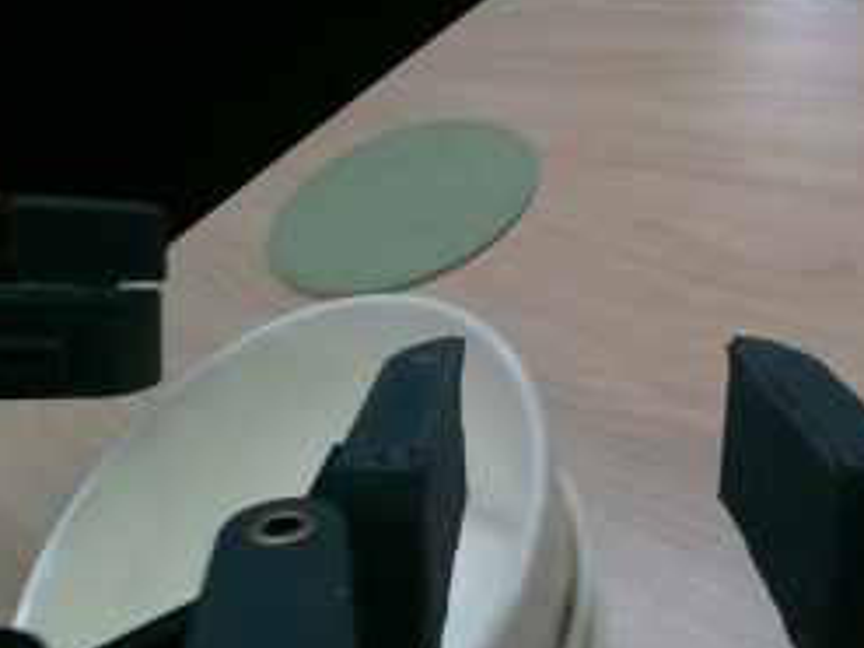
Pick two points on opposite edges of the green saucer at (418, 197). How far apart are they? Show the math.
Actual span ≈ 16.0 cm
Edge pixels: (271, 264), (534, 151)
Span in pixels = √((534 − 271)² + (264 − 151)²) = 286 px
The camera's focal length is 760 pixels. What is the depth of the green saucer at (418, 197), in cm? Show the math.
Depth = focal length × actual span / span in pixels = 760 × 16.0 / 286 = 42.5 cm
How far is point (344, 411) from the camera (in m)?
0.200
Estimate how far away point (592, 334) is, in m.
0.325
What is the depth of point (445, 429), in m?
0.087
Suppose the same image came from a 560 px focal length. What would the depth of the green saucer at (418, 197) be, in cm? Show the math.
Depth = focal length × actual span / span in pixels = 560 × 16.0 / 286 = 31.3 cm
